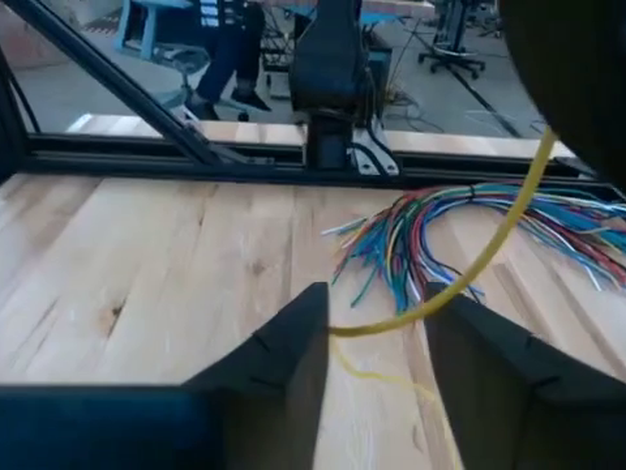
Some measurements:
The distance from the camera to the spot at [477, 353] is 7.4 centimetres.
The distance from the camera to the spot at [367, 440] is 25.5 centimetres.
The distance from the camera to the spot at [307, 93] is 44.1 centimetres.
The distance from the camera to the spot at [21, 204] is 43.6 centimetres.
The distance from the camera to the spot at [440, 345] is 9.2 centimetres.
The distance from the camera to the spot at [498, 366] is 6.6 centimetres.
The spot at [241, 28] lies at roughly 183.1 centimetres from the camera.
